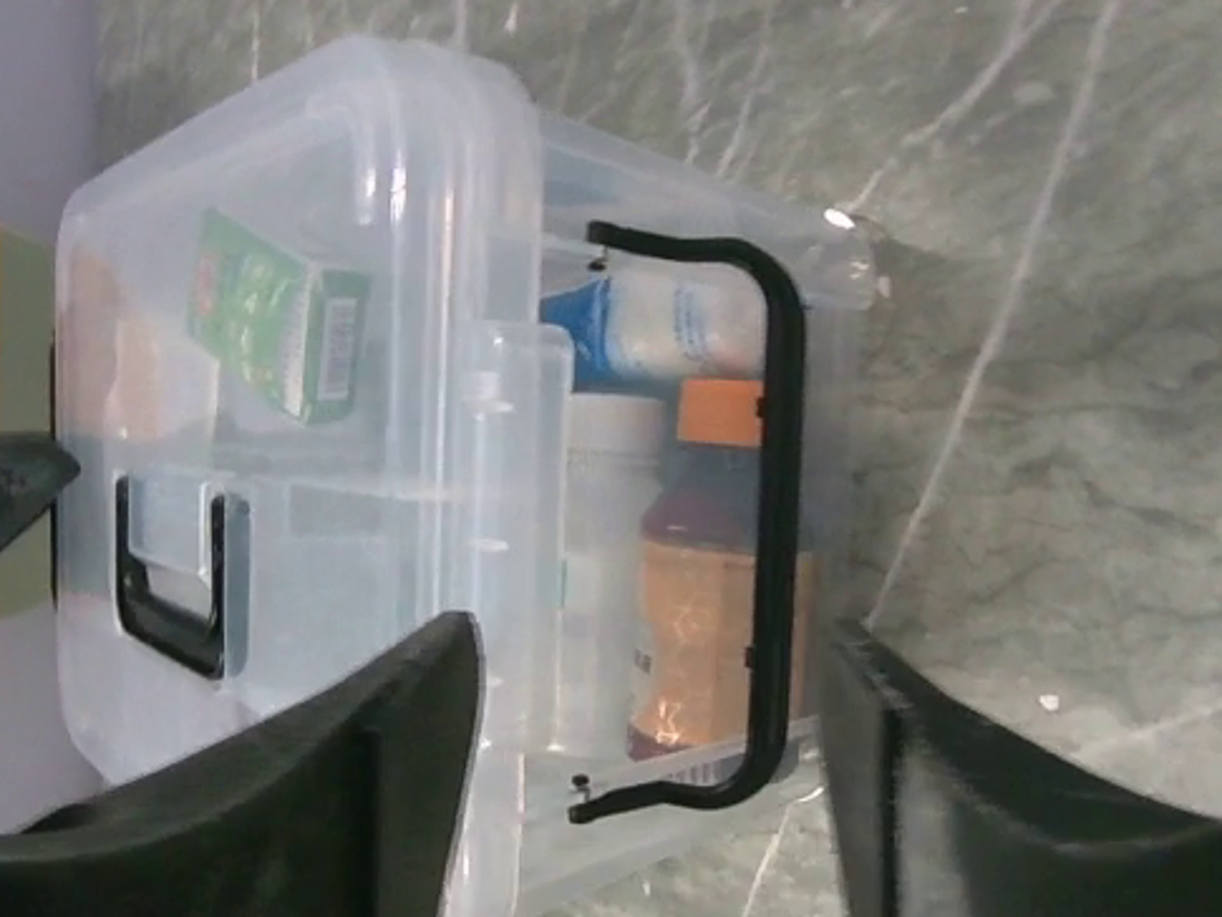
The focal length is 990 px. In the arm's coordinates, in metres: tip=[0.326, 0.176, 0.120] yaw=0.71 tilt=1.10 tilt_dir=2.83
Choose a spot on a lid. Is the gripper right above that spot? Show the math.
Lid: pixel (714, 406)
Going straight down, the gripper lands at: (1016, 583)
Gap right in the image ≈ -0.059 m
Gap up in the image ≈ 0.040 m
Image right, in the arm's axes = (cos(yaw), sin(yaw)) = (cos(0.71), sin(0.71)) = (0.758, 0.652)
Image up, in the arm's axes = (-sin(yaw), cos(yaw)) = (-0.652, 0.758)
Move = gap right × image right + gap up × image up = -0.059 × (0.758, 0.652) + 0.040 × (-0.652, 0.758) = (-0.071, -0.008) m
Goal = tip + move = (0.326, 0.176) + (-0.071, -0.008) = (0.255, 0.168) m
Distance to move = √((-0.071)² + (-0.008)²) = 0.071 m
Lined up (within 0.02 m)? 0.071 ≥ 0.02, so no
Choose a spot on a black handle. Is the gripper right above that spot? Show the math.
Black handle: pixel (787, 321)
Going straight down, the gripper lands at: (1016, 583)
Gap right in the image ≈ -0.007 m
Gap up in the image ≈ 0.051 m
Image right, in the arm's axes = (cos(yaw), sin(yaw)) = (cos(0.71), sin(0.71)) = (0.758, 0.652)
Image up, in the arm's axes = (-sin(yaw), cos(yaw)) = (-0.652, 0.758)
Move = gap right × image right + gap up × image up = -0.007 × (0.758, 0.652) + 0.051 × (-0.652, 0.758) = (-0.039, 0.034) m
Goal = tip + move = (0.326, 0.176) + (-0.039, 0.034) = (0.287, 0.210) m
Distance to move = √((-0.039)² + 0.034²) = 0.052 m
Lined up (within 0.02 m)? 0.052 ≥ 0.02, so no
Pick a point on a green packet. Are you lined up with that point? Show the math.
Green packet: pixel (273, 313)
Going straight down, the gripper lands at: (1016, 583)
Gap right in the image ≈ -0.091 m
Gap up in the image ≈ 0.055 m
Image right, in the arm's axes = (cos(yaw), sin(yaw)) = (cos(0.71), sin(0.71)) = (0.758, 0.652)
Image up, in the arm's axes = (-sin(yaw), cos(yaw)) = (-0.652, 0.758)
Move = gap right × image right + gap up × image up = -0.091 × (0.758, 0.652) + 0.055 × (-0.652, 0.758) = (-0.105, -0.018) m
Goal = tip + move = (0.326, 0.176) + (-0.105, -0.018) = (0.221, 0.158) m
Distance to move = √((-0.105)² + (-0.018)²) = 0.107 m
Lined up (within 0.02 m)? 0.107 ≥ 0.02, so no
